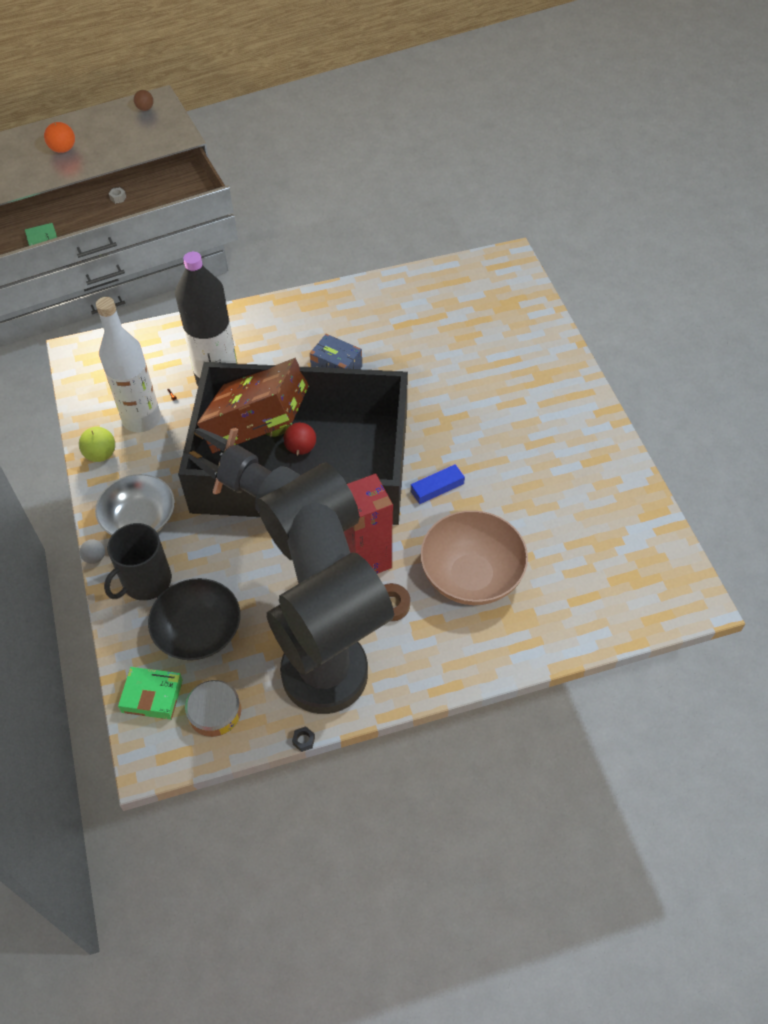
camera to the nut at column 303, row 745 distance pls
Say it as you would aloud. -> One hundred fifty-seven centimetres
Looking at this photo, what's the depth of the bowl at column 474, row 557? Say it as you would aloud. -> One hundred seventy-eight centimetres
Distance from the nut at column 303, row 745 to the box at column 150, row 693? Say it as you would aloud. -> Twenty-six centimetres
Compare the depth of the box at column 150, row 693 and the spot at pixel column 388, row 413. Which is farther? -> The spot at pixel column 388, row 413
